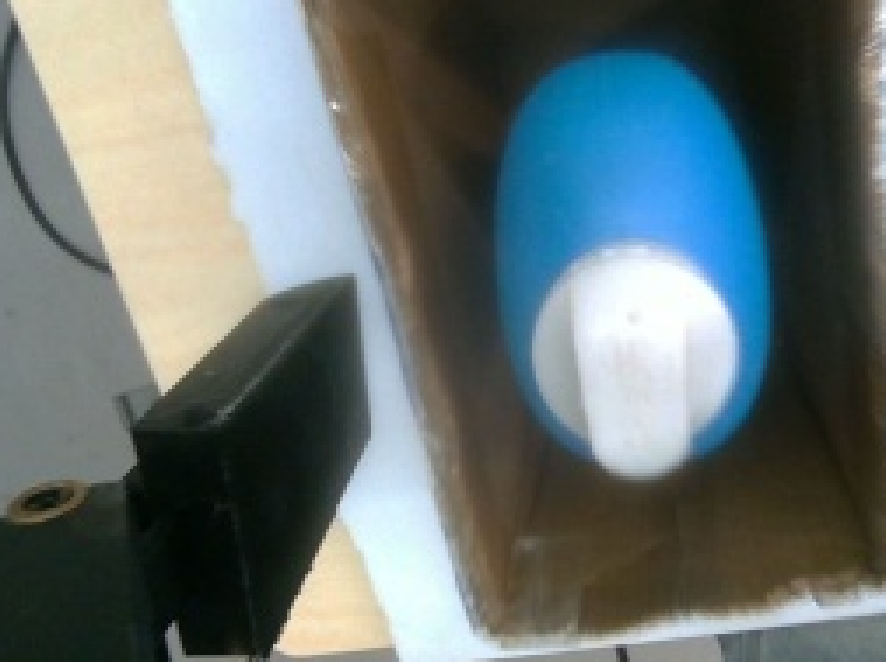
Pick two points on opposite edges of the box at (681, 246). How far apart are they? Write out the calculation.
Real size ≈ 9.6 cm
Edges: (383, 263), (883, 235)
Size in pixels = √((883 - 383)² + (263 - 235)²) = 501 px
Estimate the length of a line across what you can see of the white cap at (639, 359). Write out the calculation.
Real size ≈ 3.7 cm
Edges: (560, 280), (706, 426)
Size in pixels = √((706 - 560)² + (426 - 280)²) = 206 px
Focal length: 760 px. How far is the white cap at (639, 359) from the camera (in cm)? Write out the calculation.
Depth = focal length × real size / size in pixels = 760 × 3.7 / 206 = 13.7 cm
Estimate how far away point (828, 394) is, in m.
0.180
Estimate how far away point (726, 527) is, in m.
0.180
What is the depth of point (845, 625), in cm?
45.1
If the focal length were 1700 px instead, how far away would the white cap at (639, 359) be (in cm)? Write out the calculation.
Depth = focal length × real size / size in pixels = 1700 × 3.7 / 206 = 30.5 cm
